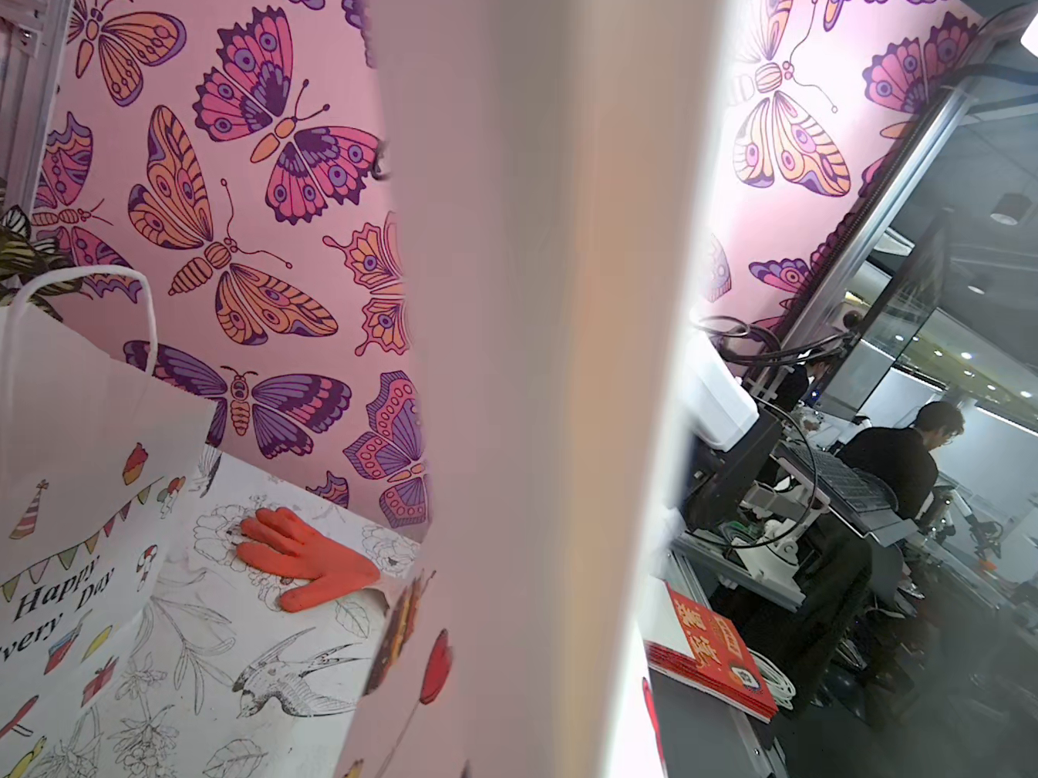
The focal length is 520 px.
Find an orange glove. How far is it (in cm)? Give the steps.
Pixel: (308, 556)
Endpoints: (241, 531), (344, 595)
Size in pixels = √((344 - 241)² + (595 - 531)²) = 121 px
True size ≈ 14.5 cm
Depth = focal length · true size / size in pixels = 520 · 14.5 / 121 = 62.3 cm
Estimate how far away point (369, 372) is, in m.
0.74
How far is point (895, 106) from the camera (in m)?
0.64
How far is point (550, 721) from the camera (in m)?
0.04
